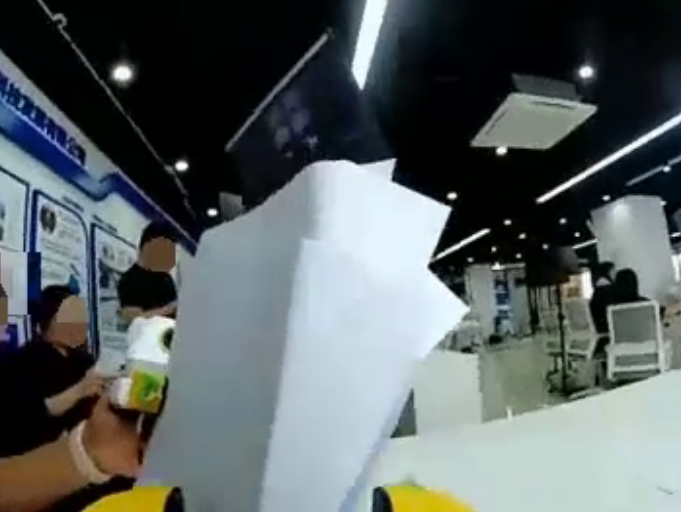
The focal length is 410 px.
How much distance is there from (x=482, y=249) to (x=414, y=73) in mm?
2800

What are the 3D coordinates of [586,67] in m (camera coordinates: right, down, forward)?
(1.918, -1.469, 2.488)

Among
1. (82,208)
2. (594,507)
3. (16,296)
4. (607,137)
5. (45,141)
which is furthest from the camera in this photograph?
(607,137)

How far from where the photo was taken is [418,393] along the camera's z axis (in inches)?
83.17

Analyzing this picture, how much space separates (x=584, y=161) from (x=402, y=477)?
5.192m

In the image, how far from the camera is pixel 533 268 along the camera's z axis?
14.870ft

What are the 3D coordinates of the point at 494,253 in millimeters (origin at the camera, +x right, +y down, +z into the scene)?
(2012, -77, 5093)

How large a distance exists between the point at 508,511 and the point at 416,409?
182.7cm

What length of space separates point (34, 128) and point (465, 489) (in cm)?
254.9

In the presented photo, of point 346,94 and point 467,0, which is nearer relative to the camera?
point 346,94

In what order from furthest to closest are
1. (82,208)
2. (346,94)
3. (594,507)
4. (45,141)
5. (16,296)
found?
1. (82,208)
2. (45,141)
3. (16,296)
4. (346,94)
5. (594,507)

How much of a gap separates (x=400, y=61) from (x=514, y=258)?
316.3 cm

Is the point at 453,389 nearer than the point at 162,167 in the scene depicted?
Yes

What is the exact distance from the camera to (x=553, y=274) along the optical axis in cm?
435.9

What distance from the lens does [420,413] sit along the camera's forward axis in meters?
2.080

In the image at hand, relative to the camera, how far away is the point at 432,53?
9.121 ft

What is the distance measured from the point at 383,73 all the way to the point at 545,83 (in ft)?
4.406

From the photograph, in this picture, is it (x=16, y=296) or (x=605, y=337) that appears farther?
(x=605, y=337)

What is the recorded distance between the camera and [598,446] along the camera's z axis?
18.87 inches

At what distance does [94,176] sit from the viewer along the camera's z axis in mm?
2660

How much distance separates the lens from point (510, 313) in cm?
488.2

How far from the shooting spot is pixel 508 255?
5053 mm

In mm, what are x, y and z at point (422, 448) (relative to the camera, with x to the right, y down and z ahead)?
(151, 323, 643)
